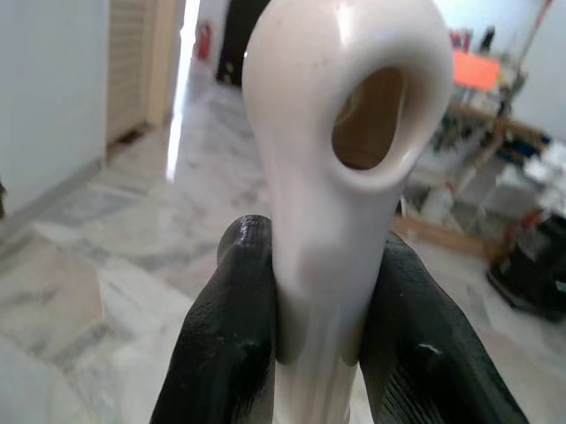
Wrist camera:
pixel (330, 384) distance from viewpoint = 8 centimeters
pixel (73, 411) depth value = 78 centimeters
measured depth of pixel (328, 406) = 9 centimeters
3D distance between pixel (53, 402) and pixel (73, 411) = 5 centimeters
